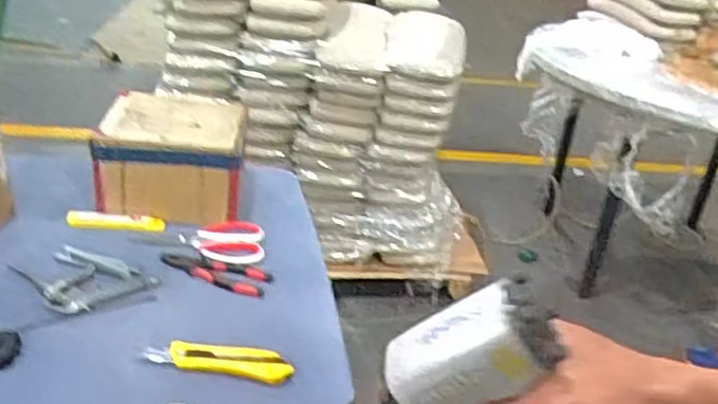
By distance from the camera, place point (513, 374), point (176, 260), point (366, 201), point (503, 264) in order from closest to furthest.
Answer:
1. point (513, 374)
2. point (176, 260)
3. point (366, 201)
4. point (503, 264)

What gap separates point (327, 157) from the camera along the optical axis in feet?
6.536

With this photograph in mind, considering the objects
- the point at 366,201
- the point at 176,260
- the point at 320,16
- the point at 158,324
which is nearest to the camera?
the point at 158,324

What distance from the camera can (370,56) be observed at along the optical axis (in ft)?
6.453

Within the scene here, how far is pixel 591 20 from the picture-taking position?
2335 millimetres

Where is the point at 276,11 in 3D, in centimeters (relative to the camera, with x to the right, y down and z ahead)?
(-22.6, -51.9, 184.6)

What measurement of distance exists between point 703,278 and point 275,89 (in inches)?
72.07

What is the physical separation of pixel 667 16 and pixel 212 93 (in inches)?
58.52

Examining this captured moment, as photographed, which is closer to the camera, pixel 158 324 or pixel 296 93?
pixel 158 324

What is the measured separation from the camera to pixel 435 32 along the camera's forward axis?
205.4cm

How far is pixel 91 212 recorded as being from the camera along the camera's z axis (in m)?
1.009

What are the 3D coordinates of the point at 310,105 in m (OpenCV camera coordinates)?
(-0.138, -0.278, 1.947)

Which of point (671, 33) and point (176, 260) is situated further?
point (671, 33)

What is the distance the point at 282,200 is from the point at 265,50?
2.811ft

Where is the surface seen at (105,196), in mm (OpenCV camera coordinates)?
(-385, -9, 1028)

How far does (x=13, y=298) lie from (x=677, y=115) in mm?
1705

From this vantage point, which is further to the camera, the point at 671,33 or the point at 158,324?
the point at 671,33

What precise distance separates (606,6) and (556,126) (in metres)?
0.442

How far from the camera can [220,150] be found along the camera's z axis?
1.021 meters

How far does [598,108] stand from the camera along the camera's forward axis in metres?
2.108

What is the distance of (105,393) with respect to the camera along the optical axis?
0.738 m

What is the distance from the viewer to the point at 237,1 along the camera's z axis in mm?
1822

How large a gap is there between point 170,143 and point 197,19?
93.6cm
